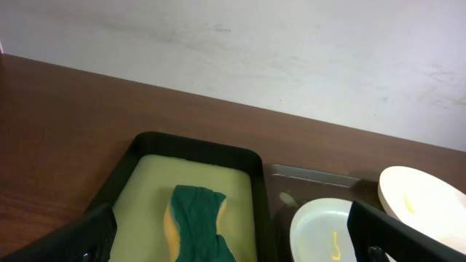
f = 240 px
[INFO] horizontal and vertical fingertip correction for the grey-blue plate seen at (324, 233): Right by 121 mm / down by 186 mm
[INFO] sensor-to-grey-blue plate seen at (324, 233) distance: 312 mm
